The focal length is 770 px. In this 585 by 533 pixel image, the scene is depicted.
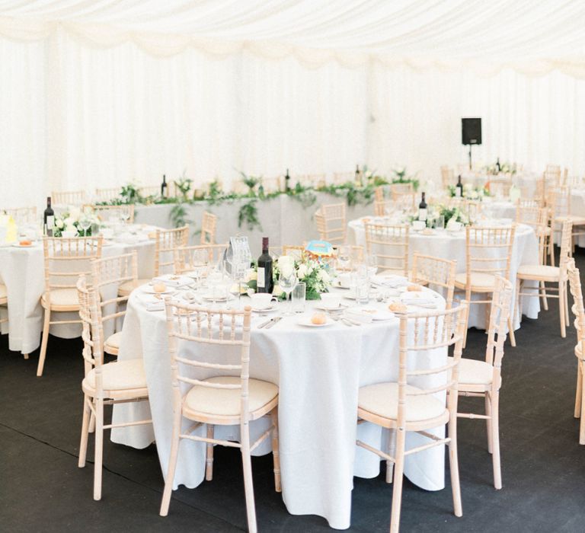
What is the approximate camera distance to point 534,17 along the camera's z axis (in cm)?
919

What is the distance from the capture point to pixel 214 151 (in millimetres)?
12484

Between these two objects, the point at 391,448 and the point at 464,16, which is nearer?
the point at 391,448

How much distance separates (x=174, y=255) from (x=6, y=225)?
54.6 inches

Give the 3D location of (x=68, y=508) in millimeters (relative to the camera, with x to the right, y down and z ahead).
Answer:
(-1084, 1168, 3703)

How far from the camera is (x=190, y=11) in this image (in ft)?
28.0

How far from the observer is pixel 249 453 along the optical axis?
11.4ft

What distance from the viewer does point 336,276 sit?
182 inches

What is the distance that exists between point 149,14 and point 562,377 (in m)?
6.00

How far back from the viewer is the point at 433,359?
382 centimetres

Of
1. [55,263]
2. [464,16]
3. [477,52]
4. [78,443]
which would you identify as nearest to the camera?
[78,443]

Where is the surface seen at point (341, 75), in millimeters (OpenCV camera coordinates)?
(901, -3498, 14055)

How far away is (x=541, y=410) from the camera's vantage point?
4934mm

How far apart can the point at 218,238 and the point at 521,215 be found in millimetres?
3438

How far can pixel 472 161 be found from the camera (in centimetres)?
1636

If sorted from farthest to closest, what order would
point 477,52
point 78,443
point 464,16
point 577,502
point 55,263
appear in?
1. point 477,52
2. point 464,16
3. point 55,263
4. point 78,443
5. point 577,502

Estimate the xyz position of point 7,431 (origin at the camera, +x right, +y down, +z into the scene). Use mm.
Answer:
(-1705, 986, 4582)

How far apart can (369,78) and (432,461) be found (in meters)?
11.6

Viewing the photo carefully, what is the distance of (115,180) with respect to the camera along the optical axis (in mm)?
11344

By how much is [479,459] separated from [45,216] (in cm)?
410

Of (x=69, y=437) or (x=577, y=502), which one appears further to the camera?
(x=69, y=437)

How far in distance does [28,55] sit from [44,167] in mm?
1483

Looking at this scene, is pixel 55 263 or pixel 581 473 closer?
pixel 581 473
